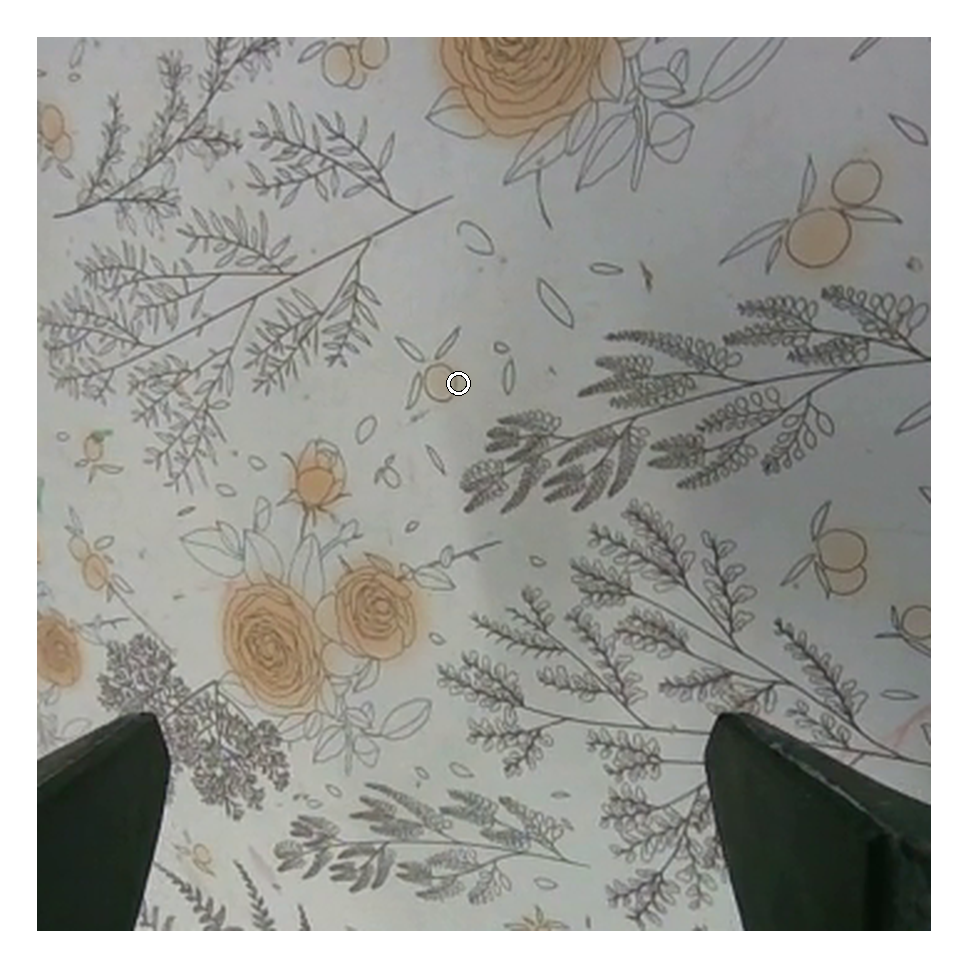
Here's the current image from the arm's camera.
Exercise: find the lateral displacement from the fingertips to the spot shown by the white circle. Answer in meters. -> Right 0.006m.
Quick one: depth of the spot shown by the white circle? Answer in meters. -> 0.231m.
